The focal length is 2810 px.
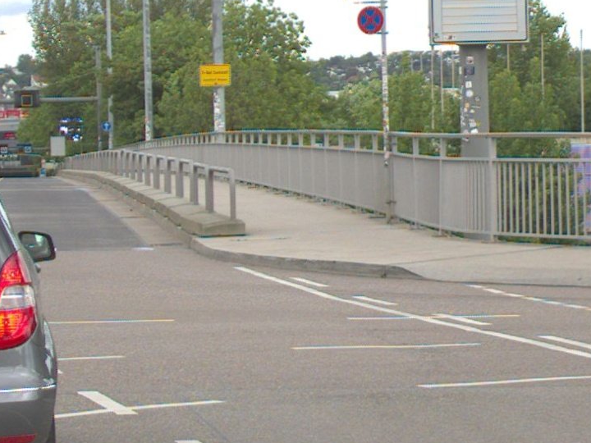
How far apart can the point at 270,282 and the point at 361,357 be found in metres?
9.80

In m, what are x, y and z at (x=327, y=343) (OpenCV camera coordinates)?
(0.24, 0.91, 21.19)

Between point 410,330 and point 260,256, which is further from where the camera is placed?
point 260,256

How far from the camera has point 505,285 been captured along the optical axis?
1154 inches

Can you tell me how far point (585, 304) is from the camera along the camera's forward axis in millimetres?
26160

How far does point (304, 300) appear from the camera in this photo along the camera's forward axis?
2693 cm

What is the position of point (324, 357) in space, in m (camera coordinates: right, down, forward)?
(0.21, 0.95, 19.81)

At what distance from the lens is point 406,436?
48.0 ft

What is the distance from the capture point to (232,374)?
18.5 meters

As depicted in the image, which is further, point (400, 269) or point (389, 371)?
point (400, 269)

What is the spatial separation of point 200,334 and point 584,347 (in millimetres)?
3178

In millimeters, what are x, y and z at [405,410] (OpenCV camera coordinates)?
(626, 1067, 15999)

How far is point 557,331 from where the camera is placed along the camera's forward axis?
22558 mm

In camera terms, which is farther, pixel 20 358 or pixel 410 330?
pixel 410 330

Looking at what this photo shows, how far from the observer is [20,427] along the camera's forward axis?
10648 millimetres

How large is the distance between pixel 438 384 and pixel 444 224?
67.7 feet

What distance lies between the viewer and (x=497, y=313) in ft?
81.5

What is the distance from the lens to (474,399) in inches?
656

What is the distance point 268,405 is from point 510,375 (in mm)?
2619

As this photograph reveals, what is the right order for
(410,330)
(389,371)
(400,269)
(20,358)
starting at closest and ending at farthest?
(20,358), (389,371), (410,330), (400,269)

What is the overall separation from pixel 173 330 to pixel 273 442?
330 inches

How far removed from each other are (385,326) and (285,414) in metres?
7.53

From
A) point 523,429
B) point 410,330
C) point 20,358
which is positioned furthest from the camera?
point 410,330
